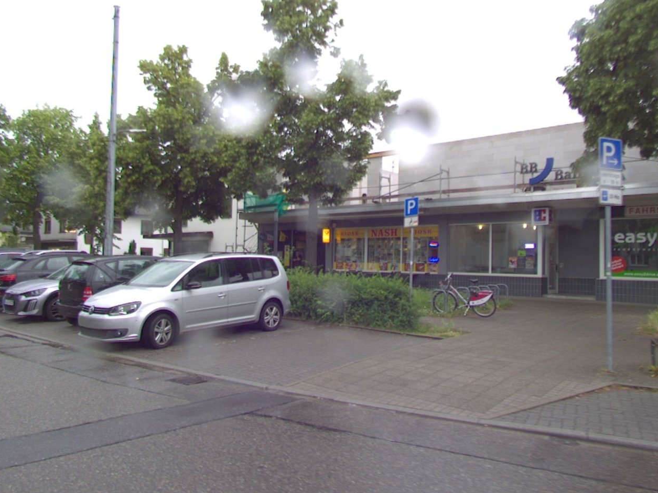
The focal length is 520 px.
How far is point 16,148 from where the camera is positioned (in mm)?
34896

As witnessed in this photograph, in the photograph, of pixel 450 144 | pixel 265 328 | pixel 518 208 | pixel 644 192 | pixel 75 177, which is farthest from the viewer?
pixel 75 177

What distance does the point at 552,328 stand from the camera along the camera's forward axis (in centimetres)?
1165

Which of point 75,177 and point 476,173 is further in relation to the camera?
point 75,177

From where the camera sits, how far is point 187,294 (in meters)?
9.51

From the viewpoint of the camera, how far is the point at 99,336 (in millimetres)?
8981

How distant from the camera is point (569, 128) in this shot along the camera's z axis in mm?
18885

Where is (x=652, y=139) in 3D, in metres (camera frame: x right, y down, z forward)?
(7.90, -2.55, 12.68)

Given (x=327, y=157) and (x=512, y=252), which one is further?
(x=512, y=252)

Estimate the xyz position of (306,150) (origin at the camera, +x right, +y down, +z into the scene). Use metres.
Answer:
(-0.76, -3.20, 17.95)

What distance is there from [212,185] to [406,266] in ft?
33.5

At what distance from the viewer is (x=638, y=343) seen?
937 cm

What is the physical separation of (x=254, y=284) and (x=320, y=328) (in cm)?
200

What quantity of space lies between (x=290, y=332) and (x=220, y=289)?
5.86 ft

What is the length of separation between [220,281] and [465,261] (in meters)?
15.2

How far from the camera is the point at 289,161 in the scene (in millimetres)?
21297

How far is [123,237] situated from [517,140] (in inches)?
1867

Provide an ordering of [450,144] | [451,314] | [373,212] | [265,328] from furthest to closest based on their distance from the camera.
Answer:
1. [373,212]
2. [450,144]
3. [451,314]
4. [265,328]

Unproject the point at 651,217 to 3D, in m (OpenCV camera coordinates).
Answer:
(10.88, -0.95, 17.53)

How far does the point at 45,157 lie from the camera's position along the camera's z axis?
119 feet

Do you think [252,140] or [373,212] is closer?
[252,140]

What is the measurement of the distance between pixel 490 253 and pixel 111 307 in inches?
629

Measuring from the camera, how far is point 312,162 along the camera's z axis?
63.5 ft
